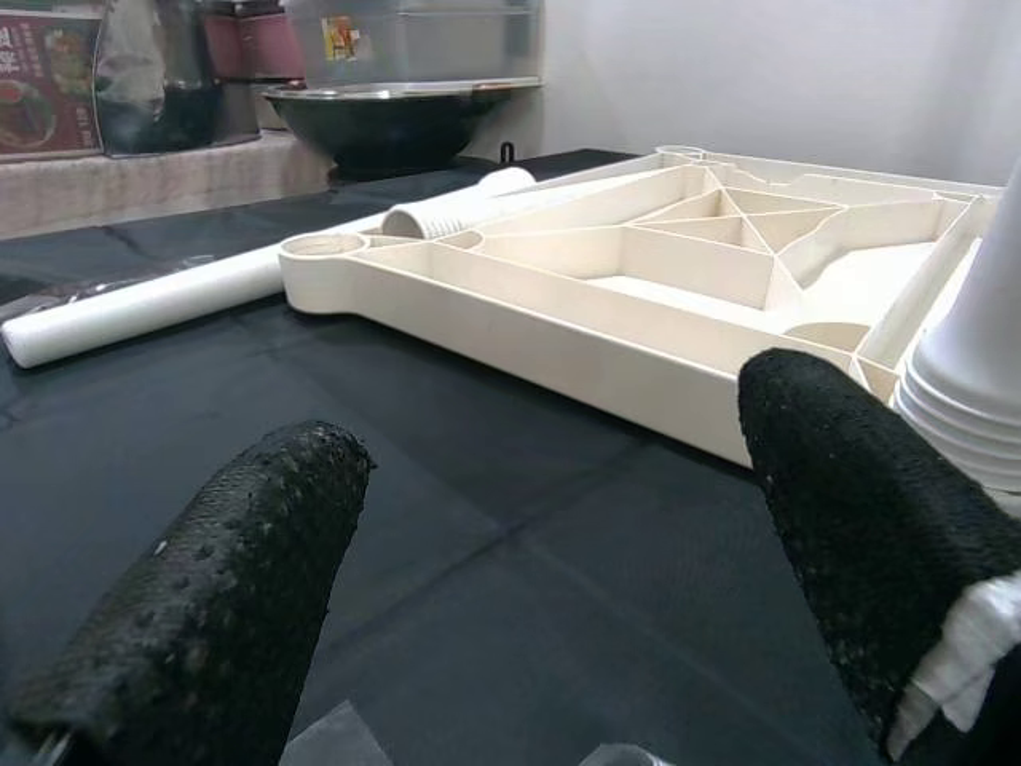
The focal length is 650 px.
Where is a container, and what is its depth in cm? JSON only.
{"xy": [356, 40], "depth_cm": 92.4}
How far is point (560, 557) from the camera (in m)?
0.217
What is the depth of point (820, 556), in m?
0.076
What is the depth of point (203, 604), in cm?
6.0
